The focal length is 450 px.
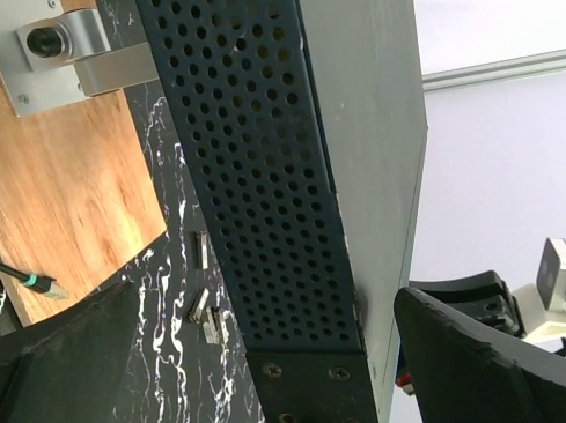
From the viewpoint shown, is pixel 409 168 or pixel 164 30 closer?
pixel 164 30

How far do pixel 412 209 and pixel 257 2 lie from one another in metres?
0.22

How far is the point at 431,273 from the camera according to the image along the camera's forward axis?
939mm

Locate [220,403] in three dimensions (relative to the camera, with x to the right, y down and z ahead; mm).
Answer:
(-96, 295, 672)

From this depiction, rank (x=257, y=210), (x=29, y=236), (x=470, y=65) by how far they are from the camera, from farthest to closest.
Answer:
(x=470, y=65), (x=29, y=236), (x=257, y=210)

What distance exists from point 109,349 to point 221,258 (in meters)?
0.04

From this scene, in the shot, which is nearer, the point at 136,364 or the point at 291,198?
the point at 291,198

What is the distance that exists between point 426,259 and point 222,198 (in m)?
0.88

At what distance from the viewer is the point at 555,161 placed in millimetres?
909

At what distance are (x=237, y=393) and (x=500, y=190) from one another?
652mm

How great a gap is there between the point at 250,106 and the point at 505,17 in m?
0.97

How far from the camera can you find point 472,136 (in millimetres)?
956

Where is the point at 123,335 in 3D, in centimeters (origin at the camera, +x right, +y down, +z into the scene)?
(-4.8, 3.7, 13.1)

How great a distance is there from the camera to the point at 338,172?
0.410 feet

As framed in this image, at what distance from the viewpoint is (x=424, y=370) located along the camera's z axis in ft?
0.39

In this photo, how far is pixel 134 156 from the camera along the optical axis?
51.8 cm

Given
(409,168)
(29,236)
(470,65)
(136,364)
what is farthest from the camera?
(470,65)

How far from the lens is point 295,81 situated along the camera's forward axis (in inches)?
4.44

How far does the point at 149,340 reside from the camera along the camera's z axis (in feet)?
1.73

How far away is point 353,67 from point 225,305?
0.61 meters

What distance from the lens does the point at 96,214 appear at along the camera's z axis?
1.470 feet

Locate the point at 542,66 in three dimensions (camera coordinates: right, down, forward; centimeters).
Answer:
(52.0, -29.1, 92.7)

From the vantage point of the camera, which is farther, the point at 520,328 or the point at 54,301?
the point at 54,301
